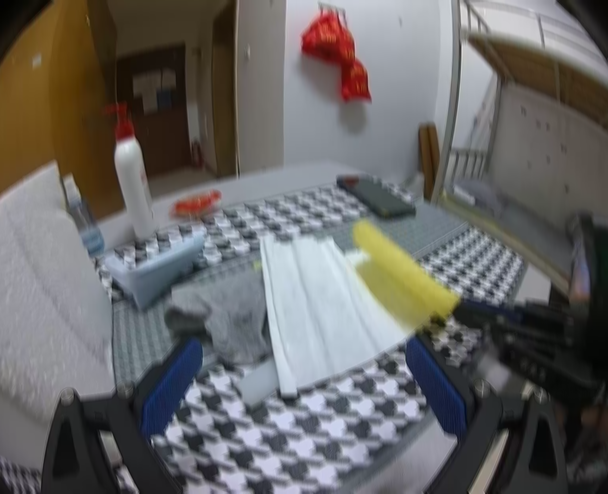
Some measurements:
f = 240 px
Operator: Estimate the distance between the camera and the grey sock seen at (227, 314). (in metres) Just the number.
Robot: 0.166
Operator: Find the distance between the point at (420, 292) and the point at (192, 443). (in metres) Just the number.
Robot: 0.207
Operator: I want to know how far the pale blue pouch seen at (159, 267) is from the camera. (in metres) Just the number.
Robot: 0.199
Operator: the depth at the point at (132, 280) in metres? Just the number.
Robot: 0.180
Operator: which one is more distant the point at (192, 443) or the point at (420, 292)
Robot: point at (420, 292)
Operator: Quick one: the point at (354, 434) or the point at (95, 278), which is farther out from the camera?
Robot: point at (95, 278)
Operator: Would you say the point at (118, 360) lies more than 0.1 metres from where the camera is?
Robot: Yes
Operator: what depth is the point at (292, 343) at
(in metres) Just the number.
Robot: 0.158
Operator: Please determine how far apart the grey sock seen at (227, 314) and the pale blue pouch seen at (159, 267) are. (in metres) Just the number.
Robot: 0.091
